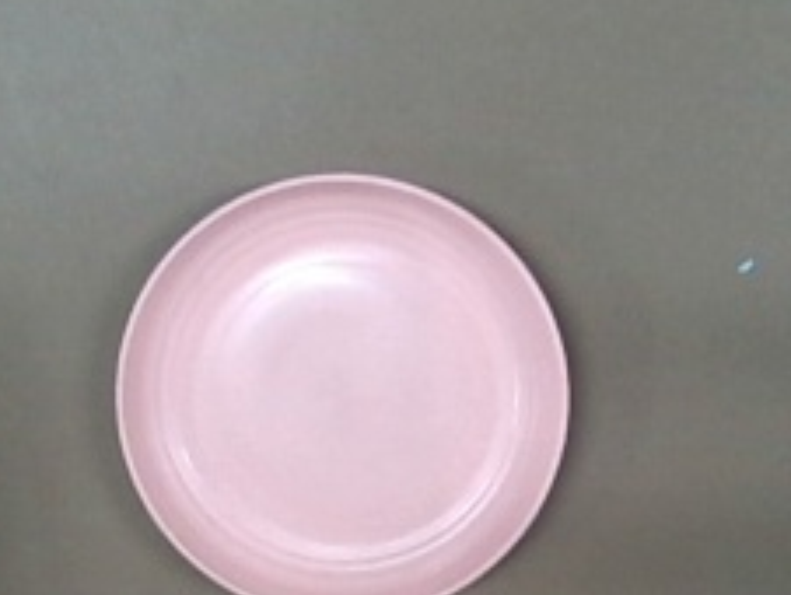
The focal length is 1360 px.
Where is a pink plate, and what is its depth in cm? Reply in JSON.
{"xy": [337, 369], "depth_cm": 61.4}
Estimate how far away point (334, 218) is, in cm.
59.8
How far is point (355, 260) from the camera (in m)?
0.604
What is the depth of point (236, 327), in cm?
61.1
